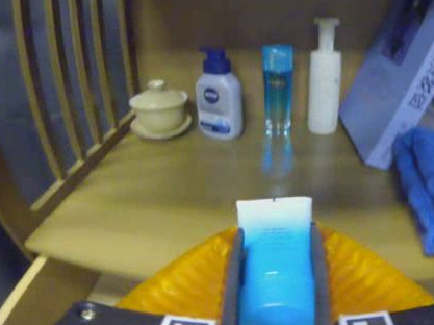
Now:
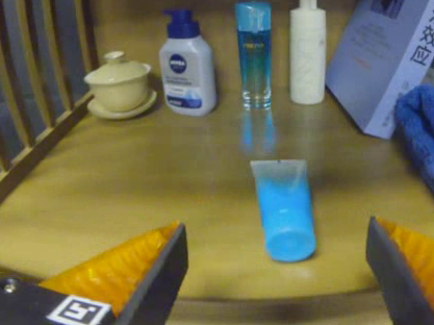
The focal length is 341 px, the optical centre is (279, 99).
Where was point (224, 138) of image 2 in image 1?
[248, 160]
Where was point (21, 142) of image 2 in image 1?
[75, 155]
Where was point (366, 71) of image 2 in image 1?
[372, 109]
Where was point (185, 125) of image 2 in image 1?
[215, 147]
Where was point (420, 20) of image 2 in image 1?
[419, 70]
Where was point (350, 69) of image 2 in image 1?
[359, 106]
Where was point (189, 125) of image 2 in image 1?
[219, 148]
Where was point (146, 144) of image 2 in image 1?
[181, 162]
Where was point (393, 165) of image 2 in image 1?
[387, 191]
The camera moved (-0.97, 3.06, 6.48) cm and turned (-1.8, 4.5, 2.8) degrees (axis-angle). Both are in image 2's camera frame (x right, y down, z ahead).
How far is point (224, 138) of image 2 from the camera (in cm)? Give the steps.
Match in image 1: (248, 160)
Lens distortion: too large to triangulate
Depth by eye ≈ 35.4 cm
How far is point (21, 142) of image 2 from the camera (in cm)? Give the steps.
Match in image 1: (75, 155)
Lens distortion: too large to triangulate
Depth by eye ≈ 27.3 cm
